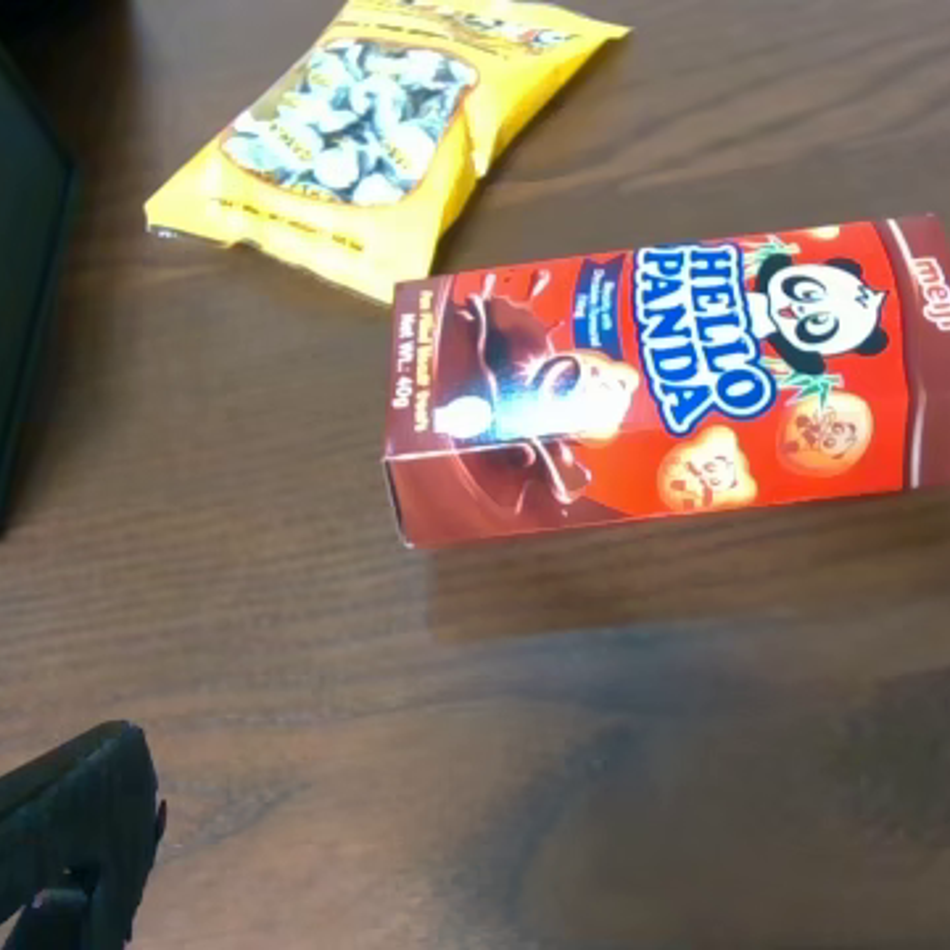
Which direction, right or left, would a robot push the Hello Panda box located at (750, 370) to get it to the yellow packet? left
in the photo, does the Hello Panda box located at (750, 370) have to go down or up to get to the yellow packet? up
Relative to the camera, is the yellow packet closer or farther than the Hello Panda box located at (750, 370)? farther
